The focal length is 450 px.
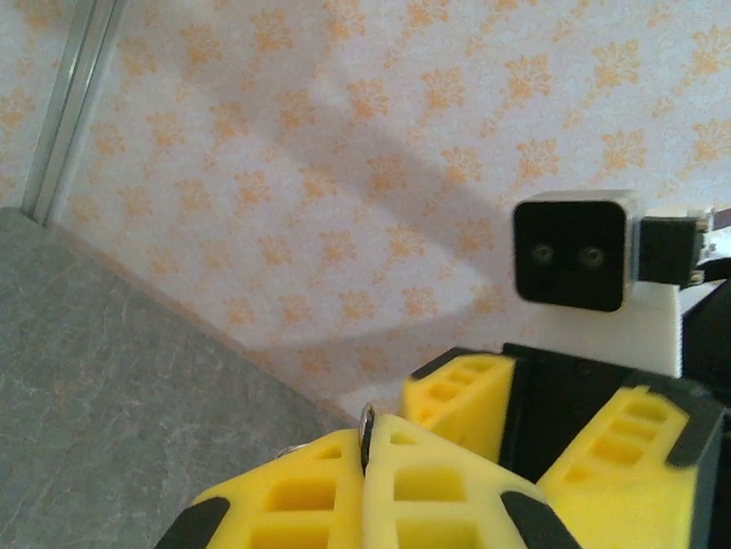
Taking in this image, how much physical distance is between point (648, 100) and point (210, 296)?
63.9 cm

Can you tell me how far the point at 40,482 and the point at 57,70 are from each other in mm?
496

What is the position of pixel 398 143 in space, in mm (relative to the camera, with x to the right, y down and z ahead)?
(48, -167, 570)

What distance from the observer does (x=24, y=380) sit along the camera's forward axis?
18.50 inches

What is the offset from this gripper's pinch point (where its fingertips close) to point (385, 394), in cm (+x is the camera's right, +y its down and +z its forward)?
(4.0, 15.4, 62.3)

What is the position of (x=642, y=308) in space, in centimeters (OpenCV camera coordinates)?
(10.2, 1.2, 16.0)

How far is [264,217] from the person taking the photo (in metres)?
0.641

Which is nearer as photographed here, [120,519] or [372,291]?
[120,519]

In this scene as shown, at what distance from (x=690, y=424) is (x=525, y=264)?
79 millimetres

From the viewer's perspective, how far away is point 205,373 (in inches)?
24.23

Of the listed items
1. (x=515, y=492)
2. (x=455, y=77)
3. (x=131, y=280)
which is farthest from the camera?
(x=131, y=280)

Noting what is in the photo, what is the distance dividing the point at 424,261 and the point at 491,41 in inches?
10.97

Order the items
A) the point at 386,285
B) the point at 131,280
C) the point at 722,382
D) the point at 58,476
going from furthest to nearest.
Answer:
1. the point at 131,280
2. the point at 386,285
3. the point at 58,476
4. the point at 722,382

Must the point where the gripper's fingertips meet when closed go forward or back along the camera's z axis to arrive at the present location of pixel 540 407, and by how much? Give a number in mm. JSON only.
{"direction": "forward", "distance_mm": 82}

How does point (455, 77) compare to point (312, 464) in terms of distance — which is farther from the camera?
point (455, 77)

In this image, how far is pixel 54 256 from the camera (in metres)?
0.623

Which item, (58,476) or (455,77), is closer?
(58,476)

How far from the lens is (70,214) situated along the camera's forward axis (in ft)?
2.282

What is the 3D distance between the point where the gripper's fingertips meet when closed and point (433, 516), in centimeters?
3.6

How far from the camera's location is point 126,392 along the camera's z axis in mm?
525

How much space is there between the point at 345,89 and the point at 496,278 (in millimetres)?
316

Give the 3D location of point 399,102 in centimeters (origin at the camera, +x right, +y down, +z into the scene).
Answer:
(4.8, -21.3, 55.1)

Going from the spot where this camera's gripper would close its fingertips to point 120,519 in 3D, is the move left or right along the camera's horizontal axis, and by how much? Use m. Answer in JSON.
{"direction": "left", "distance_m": 0.228}

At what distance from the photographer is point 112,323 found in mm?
592

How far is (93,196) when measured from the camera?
0.677 meters

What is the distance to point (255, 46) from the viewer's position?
1.826 ft

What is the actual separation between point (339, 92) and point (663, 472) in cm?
54.2
